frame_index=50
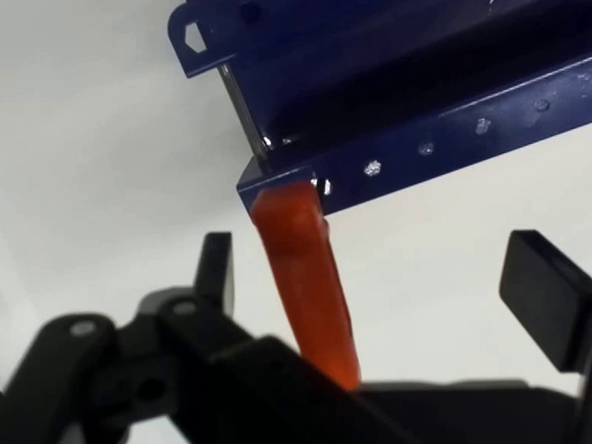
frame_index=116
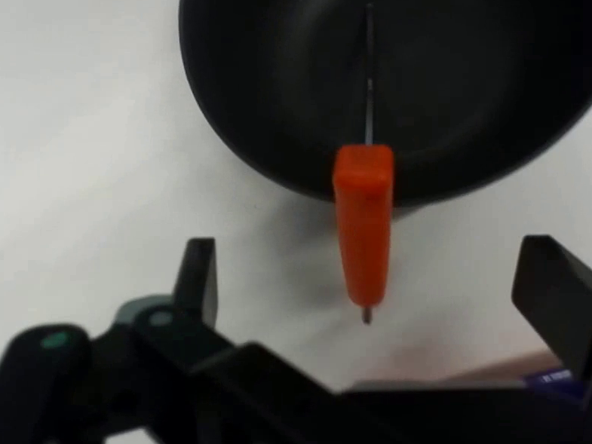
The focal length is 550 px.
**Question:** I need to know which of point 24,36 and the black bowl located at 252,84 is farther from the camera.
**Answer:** Point 24,36.

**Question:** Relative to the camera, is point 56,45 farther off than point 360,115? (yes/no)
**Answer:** Yes.

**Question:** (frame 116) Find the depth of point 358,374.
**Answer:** 10.4 inches.

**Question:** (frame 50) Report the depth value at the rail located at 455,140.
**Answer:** 9.4 inches.

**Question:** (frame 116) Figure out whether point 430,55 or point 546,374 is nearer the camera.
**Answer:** Point 546,374.

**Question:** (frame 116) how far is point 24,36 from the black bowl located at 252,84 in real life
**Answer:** 6.9 inches.

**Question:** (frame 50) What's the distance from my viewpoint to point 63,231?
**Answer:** 13.4 inches.

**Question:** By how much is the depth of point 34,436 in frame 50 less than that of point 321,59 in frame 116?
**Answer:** 9.0 inches.

